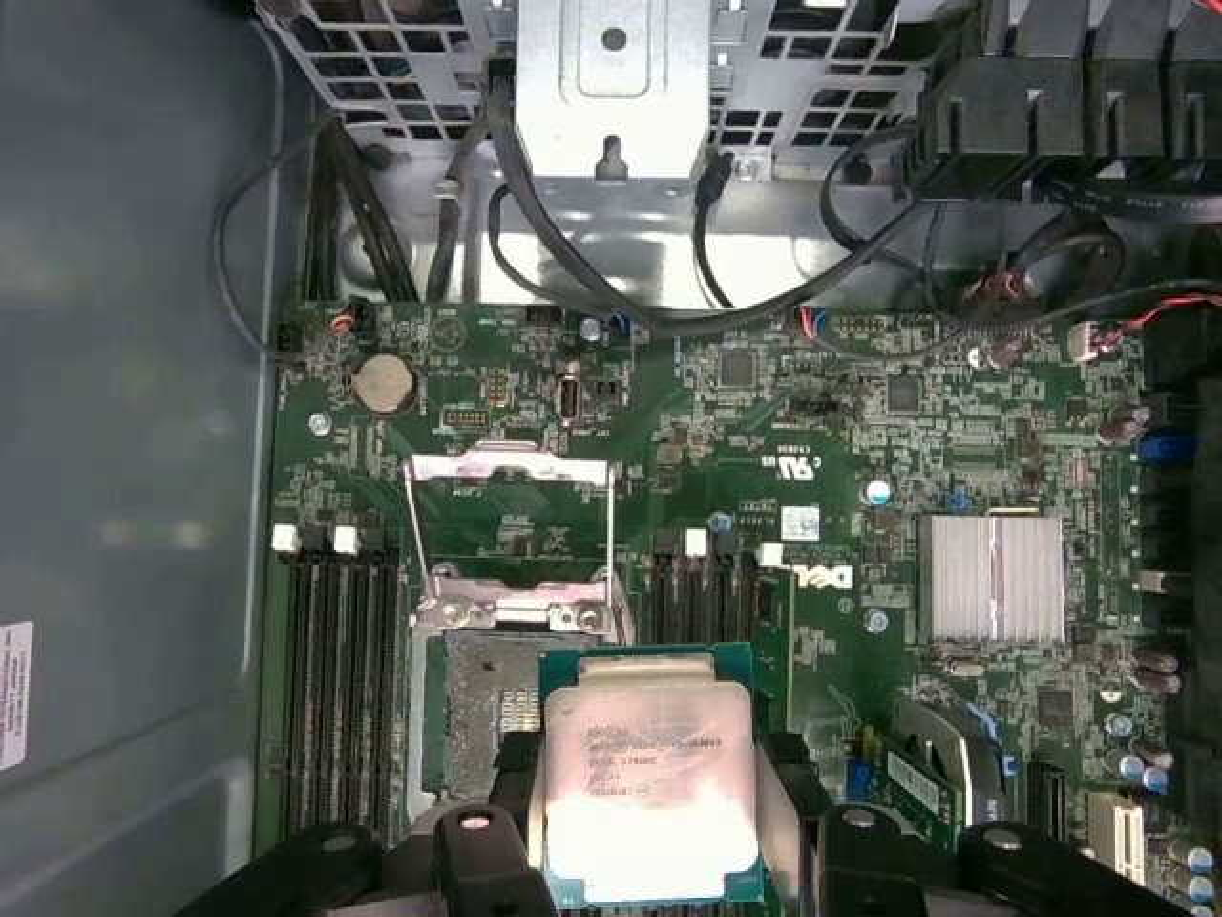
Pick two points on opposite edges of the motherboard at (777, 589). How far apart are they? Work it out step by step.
Actual span ≈ 30.1 cm
Opposite edges: (267, 567), (1141, 606)
Span in the image = √((1141 − 267)² + (606 − 567)²) = 875 px
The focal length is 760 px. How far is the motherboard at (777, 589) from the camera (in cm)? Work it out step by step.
Distance = focal length × actual span ÷ span in the image = 760 × 30.1 ÷ 875 = 26.1 cm
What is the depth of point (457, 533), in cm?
26.3
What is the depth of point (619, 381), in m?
0.265
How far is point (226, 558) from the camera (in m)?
0.241
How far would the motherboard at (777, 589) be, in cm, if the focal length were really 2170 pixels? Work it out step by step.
Distance = focal length × actual span ÷ span in the image = 2170 × 30.1 ÷ 875 = 74.6 cm
